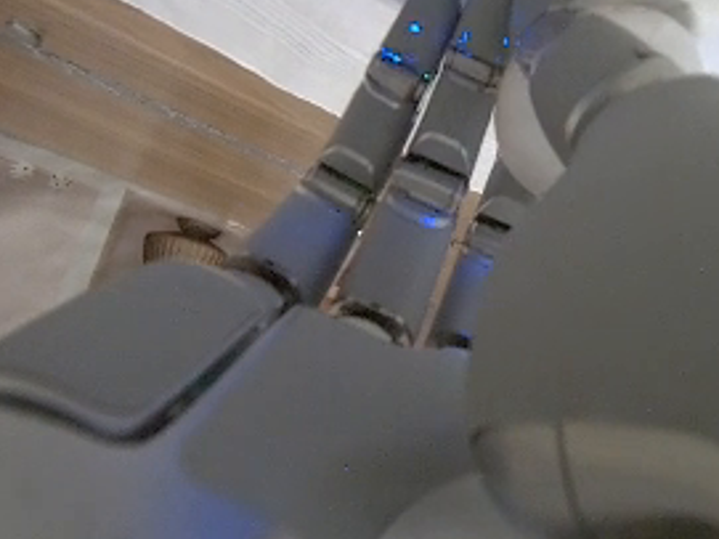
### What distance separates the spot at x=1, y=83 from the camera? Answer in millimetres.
420 millimeters

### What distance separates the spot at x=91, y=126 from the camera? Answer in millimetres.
450 millimeters

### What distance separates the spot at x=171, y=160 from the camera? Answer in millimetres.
473 millimeters

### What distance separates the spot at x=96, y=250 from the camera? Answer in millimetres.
593 millimeters

